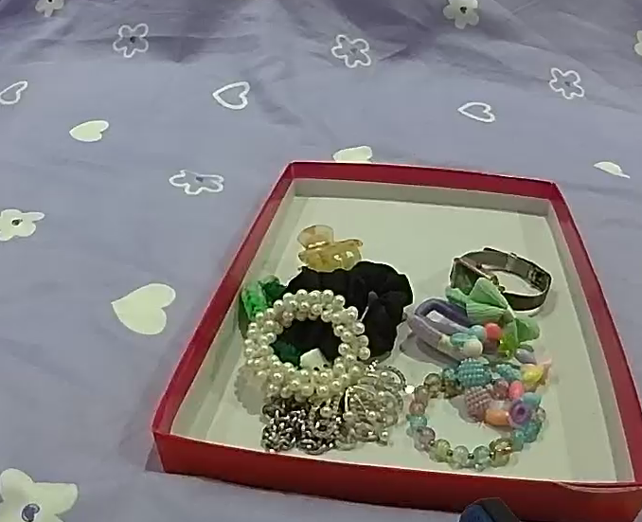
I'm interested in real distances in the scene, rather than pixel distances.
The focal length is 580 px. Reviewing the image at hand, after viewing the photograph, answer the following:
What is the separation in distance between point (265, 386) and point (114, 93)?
16.40 inches

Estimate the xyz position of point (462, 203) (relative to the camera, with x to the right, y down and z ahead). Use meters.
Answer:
(0.112, -0.047, 0.451)

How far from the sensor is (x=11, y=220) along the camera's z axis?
39.1 centimetres

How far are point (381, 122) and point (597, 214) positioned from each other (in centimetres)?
21.6

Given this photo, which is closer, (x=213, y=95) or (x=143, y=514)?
(x=143, y=514)

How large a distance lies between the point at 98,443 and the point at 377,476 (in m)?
0.122

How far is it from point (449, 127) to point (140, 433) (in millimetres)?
412

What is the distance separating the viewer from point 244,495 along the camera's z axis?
21.6 cm

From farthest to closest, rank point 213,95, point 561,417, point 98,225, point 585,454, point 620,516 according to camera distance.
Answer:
point 213,95 > point 98,225 > point 561,417 > point 585,454 > point 620,516

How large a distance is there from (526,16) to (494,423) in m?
0.530

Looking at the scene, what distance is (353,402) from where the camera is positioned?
261 mm

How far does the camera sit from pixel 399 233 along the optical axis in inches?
16.45

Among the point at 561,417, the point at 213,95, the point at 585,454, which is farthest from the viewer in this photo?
the point at 213,95

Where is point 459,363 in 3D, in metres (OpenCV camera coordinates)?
(0.072, 0.050, 0.291)

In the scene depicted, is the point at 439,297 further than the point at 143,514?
Yes

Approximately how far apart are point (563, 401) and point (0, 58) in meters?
0.681

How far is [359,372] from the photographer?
0.267m

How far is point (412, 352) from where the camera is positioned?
0.309 metres

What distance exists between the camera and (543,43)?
61.6cm

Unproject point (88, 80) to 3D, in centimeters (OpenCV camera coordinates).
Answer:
(-24.0, -20.1, 57.3)

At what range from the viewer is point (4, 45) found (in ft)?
2.013

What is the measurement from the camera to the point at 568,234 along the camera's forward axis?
1.246 feet
